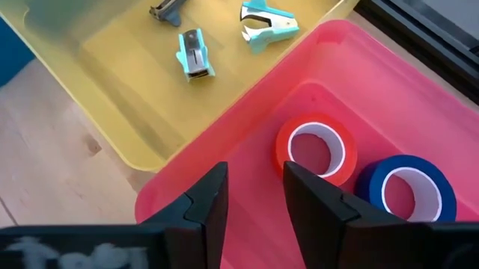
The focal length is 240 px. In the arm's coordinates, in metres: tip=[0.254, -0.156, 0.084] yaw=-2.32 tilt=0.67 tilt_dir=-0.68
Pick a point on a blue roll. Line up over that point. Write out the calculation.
Blue roll: pixel (407, 187)
Spot straight below the gripper: (257, 192)
Gap right in the image: about 0.123 m
Gap up in the image: about 0.004 m
Image right, in the arm's axes = (cos(yaw), sin(yaw)) = (cos(-2.32), sin(-2.32)) = (-0.681, -0.732)
Image up, in the arm's axes = (-sin(yaw), cos(yaw)) = (0.732, -0.681)
Move = gap right * image right + gap up * image up = 0.123 * (-0.681, -0.732) + 0.004 * (0.732, -0.681) = (-0.081, -0.093) m
Target = tip + move = (0.254, -0.156) + (-0.081, -0.093) = (0.173, -0.249) m
Distance to move = sqrt((-0.081)^2 + (-0.093)^2) = 0.123 m
Lined up before moving (within 0.02 m)? 0.123 >= 0.02, so no
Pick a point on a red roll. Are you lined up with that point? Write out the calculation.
Red roll: pixel (314, 149)
Spot straight below the gripper: (257, 192)
Gap right in the image: about 0.049 m
Gap up in the image: about 0.036 m
Image right, in the arm's axes = (cos(yaw), sin(yaw)) = (cos(-2.32), sin(-2.32)) = (-0.681, -0.732)
Image up, in the arm's axes = (-sin(yaw), cos(yaw)) = (0.732, -0.681)
Move = gap right * image right + gap up * image up = 0.049 * (-0.681, -0.732) + 0.036 * (0.732, -0.681) = (-0.007, -0.060) m
Target = tip + move = (0.254, -0.156) + (-0.007, -0.060) = (0.247, -0.216) m
Distance to move = sqrt((-0.007)^2 + (-0.060)^2) = 0.060 m
Lined up (within 0.02 m)? 0.060 >= 0.02, so no
